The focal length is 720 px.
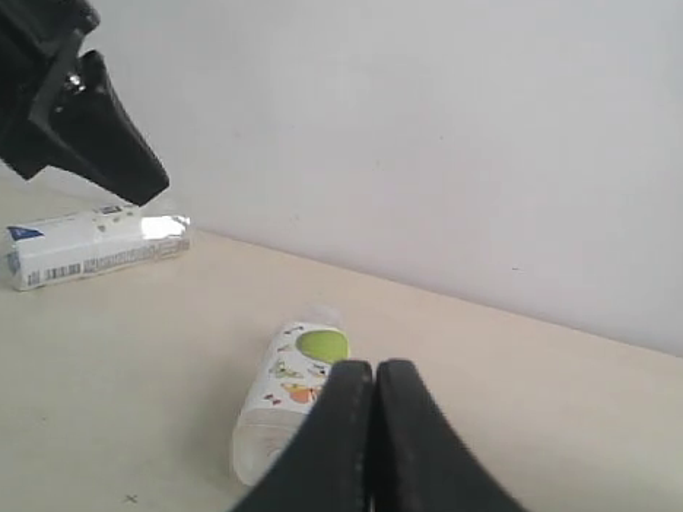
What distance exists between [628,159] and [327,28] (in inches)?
12.07

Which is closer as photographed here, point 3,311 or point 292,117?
point 3,311

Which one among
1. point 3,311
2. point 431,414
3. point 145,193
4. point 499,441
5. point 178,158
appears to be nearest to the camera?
point 431,414

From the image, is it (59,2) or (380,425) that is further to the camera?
(59,2)

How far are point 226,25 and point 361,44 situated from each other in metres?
0.15

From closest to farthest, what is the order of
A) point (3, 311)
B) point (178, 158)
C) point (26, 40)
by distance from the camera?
1. point (26, 40)
2. point (3, 311)
3. point (178, 158)

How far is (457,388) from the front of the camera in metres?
0.59

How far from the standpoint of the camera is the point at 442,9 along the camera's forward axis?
636mm

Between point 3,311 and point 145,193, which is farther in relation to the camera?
point 3,311

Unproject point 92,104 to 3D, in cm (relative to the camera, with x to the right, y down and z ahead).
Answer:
(-12.6, -7.7, 36.8)

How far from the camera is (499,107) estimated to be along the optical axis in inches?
25.55

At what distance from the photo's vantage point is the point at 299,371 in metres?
0.49

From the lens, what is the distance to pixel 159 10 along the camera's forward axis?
2.503 feet

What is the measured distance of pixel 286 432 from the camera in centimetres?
45.2

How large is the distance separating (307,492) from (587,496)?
0.47m

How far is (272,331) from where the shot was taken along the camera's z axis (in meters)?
0.65

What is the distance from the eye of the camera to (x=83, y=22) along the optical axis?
0.37 meters

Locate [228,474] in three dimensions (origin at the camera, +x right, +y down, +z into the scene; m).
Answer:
(-0.074, 0.143, 0.488)

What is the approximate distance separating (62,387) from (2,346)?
82 millimetres

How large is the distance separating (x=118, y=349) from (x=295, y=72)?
317 mm

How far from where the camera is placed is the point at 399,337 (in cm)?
65.9

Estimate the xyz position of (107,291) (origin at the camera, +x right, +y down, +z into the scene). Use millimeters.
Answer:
(-222, 33, 699)

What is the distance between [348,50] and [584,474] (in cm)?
42.9
